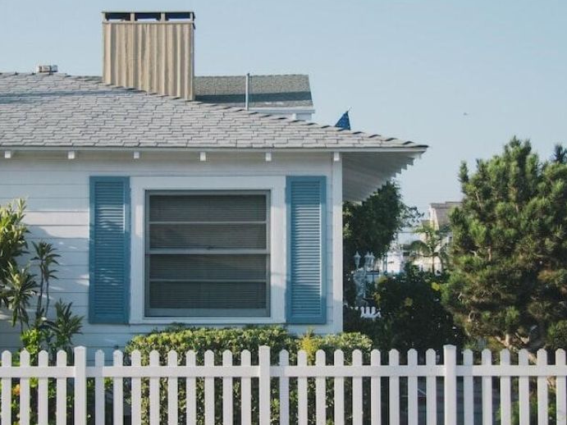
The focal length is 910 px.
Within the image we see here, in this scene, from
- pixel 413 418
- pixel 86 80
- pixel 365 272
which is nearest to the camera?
pixel 413 418

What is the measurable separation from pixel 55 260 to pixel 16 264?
0.47 m

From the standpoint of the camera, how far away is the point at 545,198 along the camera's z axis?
8361mm

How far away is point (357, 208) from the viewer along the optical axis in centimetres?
3135

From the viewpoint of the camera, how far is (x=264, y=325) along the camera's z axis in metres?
10.3

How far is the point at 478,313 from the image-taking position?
8.82m

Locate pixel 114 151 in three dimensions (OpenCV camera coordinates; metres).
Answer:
(-1.90, -0.69, 10.18)

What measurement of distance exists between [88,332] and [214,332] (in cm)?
180

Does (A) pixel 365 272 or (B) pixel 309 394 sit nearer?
(B) pixel 309 394

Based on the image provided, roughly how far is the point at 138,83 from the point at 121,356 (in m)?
6.24

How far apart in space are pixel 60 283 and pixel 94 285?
16.3 inches

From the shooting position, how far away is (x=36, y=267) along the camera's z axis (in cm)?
1023

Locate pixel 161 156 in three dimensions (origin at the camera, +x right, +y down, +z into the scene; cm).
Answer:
(-140, -64, 1036)

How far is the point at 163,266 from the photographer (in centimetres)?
1052

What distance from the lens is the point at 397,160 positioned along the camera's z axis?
10.7 m

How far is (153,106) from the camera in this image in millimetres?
11872

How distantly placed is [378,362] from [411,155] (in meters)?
2.89

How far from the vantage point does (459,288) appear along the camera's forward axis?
8.79m

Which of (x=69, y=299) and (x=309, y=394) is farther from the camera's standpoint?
(x=69, y=299)

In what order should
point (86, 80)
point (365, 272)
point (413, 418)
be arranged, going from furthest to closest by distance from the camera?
point (365, 272), point (86, 80), point (413, 418)

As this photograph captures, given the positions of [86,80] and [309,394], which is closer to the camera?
[309,394]

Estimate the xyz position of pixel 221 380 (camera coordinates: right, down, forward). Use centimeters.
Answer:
(-61, 165, 894)

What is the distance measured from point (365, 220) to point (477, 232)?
23.2 m
